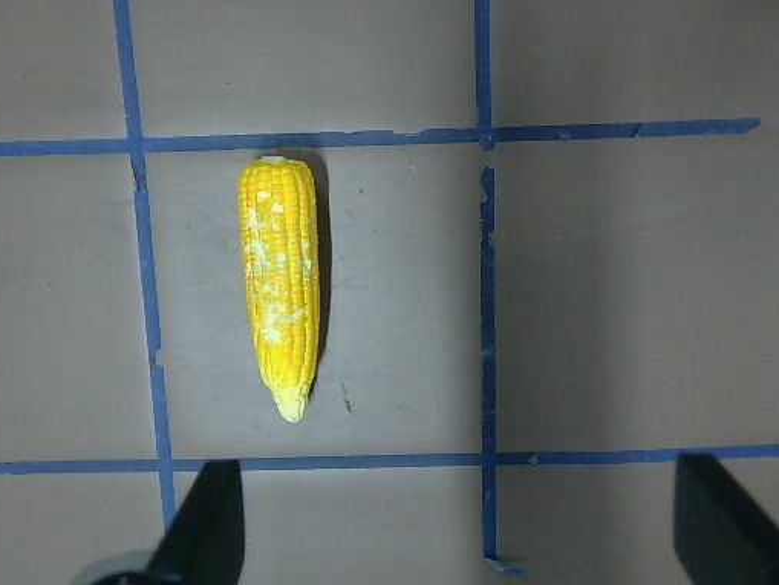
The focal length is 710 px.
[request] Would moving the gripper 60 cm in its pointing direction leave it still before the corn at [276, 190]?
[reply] no
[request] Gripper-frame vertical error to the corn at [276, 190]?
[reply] 4.4 cm up
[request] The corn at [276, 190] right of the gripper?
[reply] no
